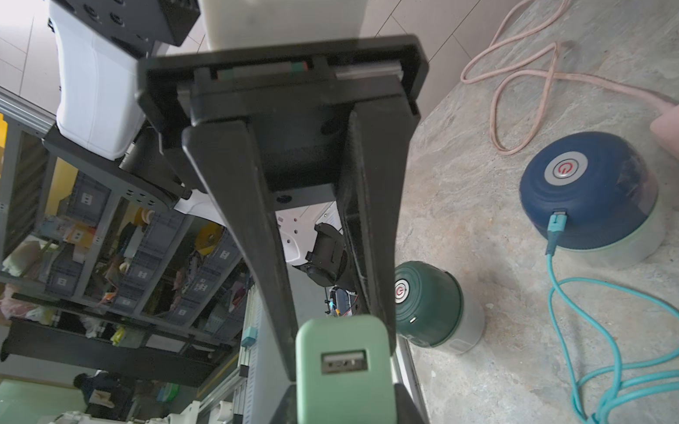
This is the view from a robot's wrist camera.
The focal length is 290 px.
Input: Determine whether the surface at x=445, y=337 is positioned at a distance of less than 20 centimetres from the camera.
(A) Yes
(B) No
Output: (B)
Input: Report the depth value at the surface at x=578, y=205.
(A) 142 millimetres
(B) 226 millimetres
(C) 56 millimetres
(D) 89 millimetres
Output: (B)
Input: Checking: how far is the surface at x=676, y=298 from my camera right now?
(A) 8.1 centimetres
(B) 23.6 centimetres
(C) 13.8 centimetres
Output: (B)
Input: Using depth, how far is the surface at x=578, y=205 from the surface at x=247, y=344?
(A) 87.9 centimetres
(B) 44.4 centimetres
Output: (A)
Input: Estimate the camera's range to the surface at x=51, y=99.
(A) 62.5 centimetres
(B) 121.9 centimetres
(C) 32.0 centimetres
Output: (A)
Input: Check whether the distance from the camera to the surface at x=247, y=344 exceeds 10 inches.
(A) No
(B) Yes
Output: (B)
